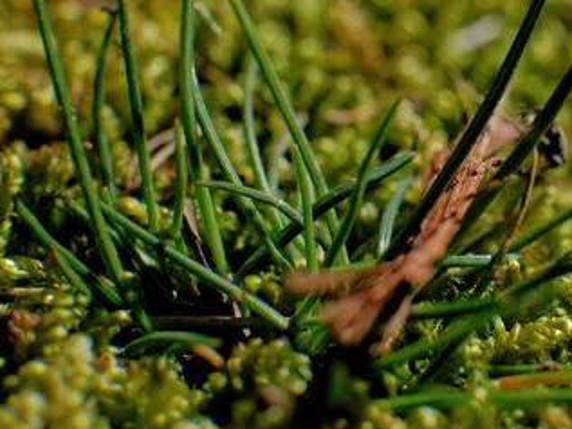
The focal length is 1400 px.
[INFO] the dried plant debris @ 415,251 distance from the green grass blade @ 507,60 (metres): 0.02
